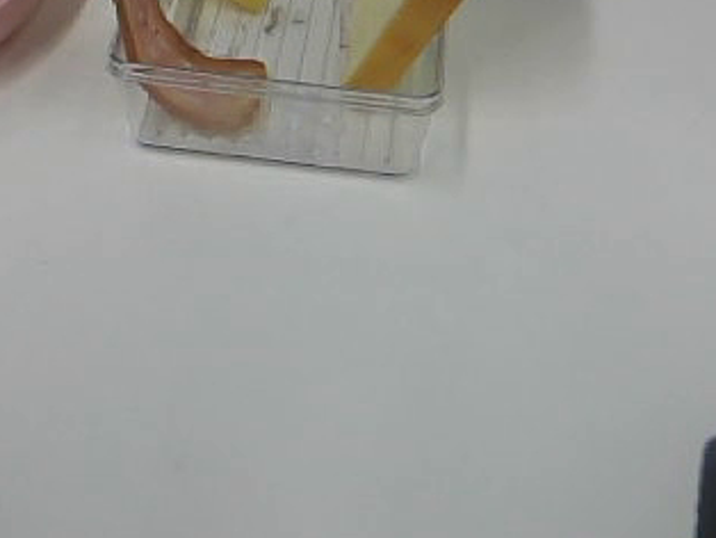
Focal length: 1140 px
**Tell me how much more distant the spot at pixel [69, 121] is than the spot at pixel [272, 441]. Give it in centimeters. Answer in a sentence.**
I'd say 8.6 cm.

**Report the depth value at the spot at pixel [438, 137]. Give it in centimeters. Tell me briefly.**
49.1 cm.

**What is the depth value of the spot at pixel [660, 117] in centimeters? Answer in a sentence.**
That's 50.9 cm.

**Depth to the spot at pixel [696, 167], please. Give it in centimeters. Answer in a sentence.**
Its depth is about 49.2 cm.

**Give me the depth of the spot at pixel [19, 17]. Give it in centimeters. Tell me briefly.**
Close to 49.6 cm.

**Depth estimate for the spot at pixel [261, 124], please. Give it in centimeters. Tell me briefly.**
Around 46.0 cm.

